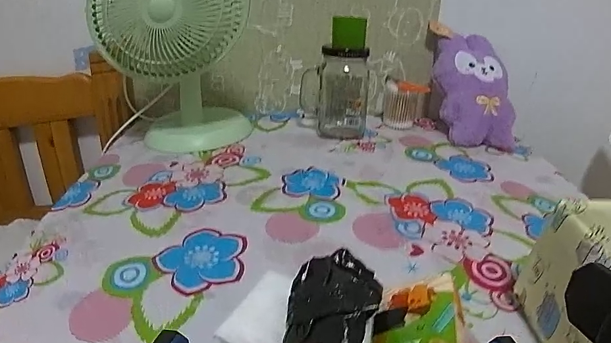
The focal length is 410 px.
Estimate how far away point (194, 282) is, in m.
0.319
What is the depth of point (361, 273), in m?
0.253
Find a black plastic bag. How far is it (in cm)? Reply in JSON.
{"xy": [330, 311], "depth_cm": 21.7}
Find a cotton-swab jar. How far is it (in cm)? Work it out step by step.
Pixel: (403, 104)
Edges: (384, 101), (424, 109)
Size in pixels = √((424 − 384)² + (109 − 101)²) = 41 px
Actual size ≈ 7.0 cm
Distance = focal length × actual size ÷ size in pixels = 410 × 7.0 ÷ 41 = 70.0 cm
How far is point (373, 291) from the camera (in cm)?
24.0
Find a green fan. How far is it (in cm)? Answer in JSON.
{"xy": [170, 42], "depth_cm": 43.4}
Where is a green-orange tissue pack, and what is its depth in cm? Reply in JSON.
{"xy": [419, 334], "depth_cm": 22.8}
